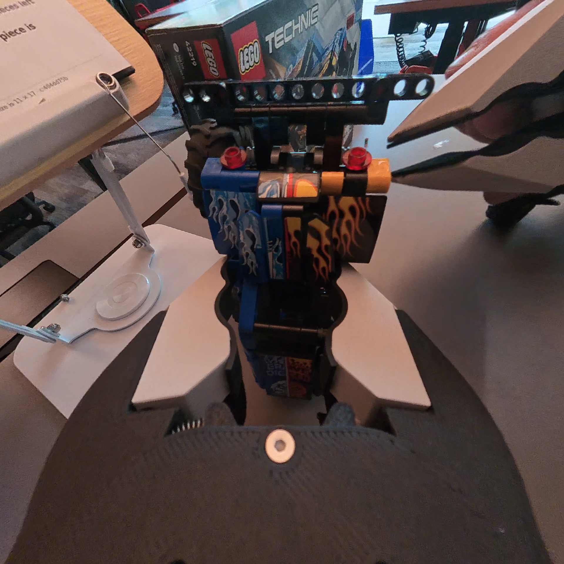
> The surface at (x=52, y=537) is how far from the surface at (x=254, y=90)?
13.7 cm
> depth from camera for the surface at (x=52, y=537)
4.1 cm
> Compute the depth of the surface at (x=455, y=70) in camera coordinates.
12.9 cm
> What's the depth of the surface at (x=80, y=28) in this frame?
16.8 cm
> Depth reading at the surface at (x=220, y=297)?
9.8 cm
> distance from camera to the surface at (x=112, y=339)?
25.0 cm
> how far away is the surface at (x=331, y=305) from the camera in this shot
10.7 cm
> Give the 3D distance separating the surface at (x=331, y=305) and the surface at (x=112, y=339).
25.2 cm
